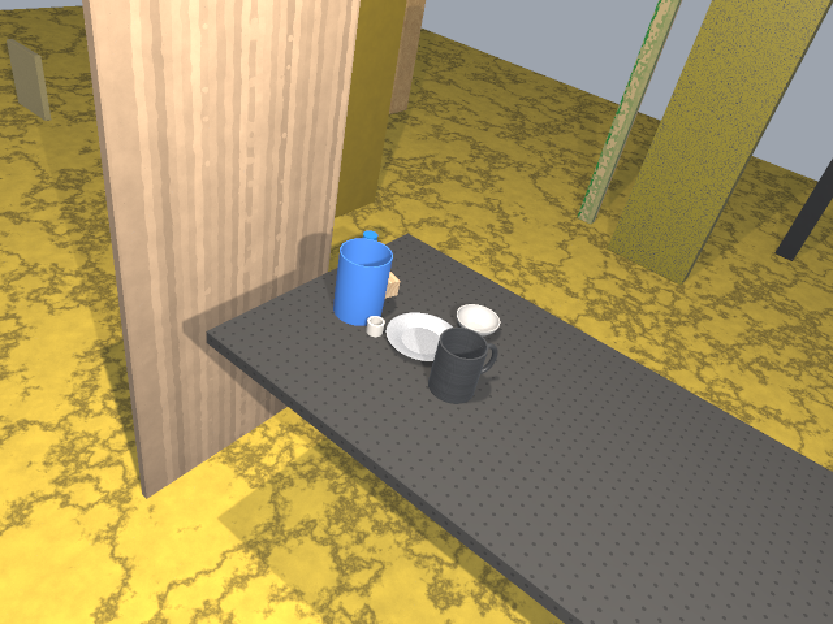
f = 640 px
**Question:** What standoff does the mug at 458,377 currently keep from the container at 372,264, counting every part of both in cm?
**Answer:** 16.3 centimeters

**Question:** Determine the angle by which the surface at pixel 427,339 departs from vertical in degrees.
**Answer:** 90 deg

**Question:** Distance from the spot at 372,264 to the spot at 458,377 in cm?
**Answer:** 30.9 centimeters

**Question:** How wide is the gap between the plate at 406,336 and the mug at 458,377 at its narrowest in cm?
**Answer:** 1.1 centimeters

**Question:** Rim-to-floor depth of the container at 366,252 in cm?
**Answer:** 13.1 centimeters

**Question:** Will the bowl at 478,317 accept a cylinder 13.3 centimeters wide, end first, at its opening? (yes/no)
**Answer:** No

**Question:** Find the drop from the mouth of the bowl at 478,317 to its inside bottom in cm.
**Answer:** 2.8 centimeters

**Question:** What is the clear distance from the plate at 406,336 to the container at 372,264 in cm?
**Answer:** 2.7 centimeters

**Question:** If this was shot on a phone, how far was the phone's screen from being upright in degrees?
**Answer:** 36 deg

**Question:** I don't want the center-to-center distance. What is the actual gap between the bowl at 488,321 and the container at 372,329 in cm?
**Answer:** 14.4 centimeters

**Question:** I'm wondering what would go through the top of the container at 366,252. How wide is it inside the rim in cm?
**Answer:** 9.2 centimeters

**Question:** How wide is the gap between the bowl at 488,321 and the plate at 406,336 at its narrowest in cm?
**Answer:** 1.3 centimeters

